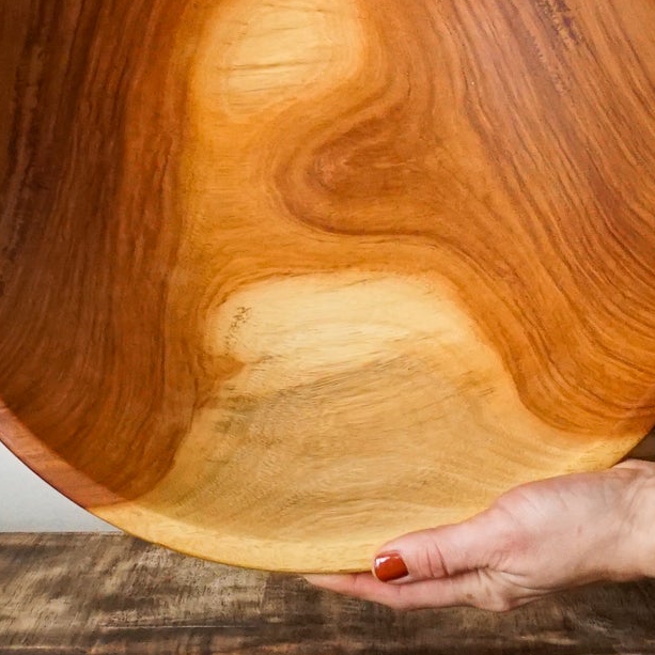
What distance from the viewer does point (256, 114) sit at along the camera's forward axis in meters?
0.94

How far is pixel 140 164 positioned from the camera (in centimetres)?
92

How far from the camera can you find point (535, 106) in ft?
3.02

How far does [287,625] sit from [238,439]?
4.5 inches

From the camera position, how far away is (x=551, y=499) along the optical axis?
783 millimetres

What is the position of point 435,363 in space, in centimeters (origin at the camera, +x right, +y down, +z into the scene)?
(7, 2, 93)

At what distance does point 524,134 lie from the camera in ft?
3.03

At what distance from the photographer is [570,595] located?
944 millimetres

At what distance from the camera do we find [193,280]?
929 mm

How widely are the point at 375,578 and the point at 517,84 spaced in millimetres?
325

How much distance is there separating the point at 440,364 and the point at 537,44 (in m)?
0.21

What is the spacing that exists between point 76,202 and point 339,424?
0.70 ft

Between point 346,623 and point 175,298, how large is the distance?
23cm

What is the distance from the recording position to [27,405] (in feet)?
2.64

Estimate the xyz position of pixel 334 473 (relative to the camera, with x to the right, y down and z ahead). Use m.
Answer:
(0.00, 0.09, 0.90)

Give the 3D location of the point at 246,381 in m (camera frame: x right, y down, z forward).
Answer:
(-0.05, 0.03, 0.92)

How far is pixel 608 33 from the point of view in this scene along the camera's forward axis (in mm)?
872

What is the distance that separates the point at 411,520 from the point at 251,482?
0.10 meters
